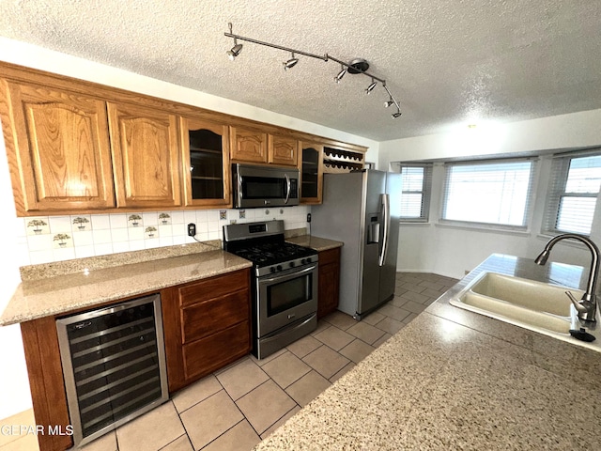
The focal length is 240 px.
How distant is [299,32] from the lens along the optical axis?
1350mm

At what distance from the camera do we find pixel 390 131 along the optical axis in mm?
3492

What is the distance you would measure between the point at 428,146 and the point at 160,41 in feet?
11.9

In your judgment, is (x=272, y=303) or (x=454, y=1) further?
(x=272, y=303)

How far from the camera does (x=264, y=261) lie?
2.12 m

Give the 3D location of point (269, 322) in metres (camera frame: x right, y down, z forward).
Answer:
(-0.29, 0.88, 2.18)

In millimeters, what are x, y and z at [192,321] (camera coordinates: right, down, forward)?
(-801, 717, 1786)

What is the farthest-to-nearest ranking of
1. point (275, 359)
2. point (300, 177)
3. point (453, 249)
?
point (453, 249) → point (300, 177) → point (275, 359)

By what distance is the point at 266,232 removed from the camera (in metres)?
2.81

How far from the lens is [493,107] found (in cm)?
248

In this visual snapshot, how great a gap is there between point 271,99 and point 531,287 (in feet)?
8.51

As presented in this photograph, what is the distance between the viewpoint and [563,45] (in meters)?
1.42

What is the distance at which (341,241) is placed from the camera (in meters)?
2.96

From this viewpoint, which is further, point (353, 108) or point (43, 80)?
point (353, 108)

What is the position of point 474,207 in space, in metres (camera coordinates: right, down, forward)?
(2.91, -0.31, 4.01)

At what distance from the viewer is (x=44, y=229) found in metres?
1.67

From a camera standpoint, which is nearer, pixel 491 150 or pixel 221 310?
pixel 221 310

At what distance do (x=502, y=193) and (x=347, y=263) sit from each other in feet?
9.35

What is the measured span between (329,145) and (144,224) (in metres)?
2.21

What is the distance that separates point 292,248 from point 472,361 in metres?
1.85

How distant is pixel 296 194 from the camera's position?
265 centimetres

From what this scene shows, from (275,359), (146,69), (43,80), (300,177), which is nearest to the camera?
(43,80)

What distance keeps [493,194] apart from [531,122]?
49.2 inches
